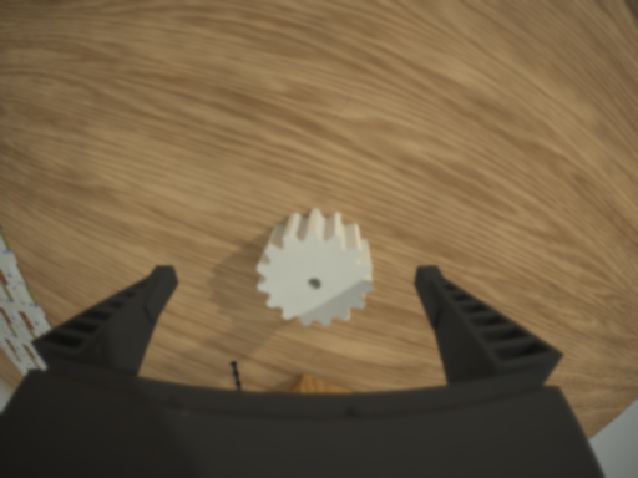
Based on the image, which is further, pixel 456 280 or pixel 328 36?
pixel 456 280

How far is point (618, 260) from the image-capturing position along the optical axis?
13.9 centimetres

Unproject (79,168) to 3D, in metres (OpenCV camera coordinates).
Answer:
(-0.132, -0.039, 0.131)

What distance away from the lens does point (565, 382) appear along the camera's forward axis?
0.200 meters

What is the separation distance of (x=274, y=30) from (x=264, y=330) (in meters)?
0.154

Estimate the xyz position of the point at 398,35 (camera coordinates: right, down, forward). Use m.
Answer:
(0.031, -0.079, 0.100)

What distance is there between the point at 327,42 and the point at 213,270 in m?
0.121

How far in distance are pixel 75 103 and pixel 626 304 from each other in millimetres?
394

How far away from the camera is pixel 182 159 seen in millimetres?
128

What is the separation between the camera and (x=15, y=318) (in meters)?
0.206

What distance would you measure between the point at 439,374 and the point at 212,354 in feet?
0.506

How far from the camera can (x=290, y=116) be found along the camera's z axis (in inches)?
4.65

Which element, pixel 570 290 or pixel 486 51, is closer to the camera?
pixel 486 51

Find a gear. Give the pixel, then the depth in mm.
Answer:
[315,263], 123 mm

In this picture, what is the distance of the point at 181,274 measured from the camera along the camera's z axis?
15.8 centimetres

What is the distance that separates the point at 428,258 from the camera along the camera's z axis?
0.145 metres

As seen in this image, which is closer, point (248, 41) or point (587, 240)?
point (248, 41)

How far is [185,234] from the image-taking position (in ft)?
0.480
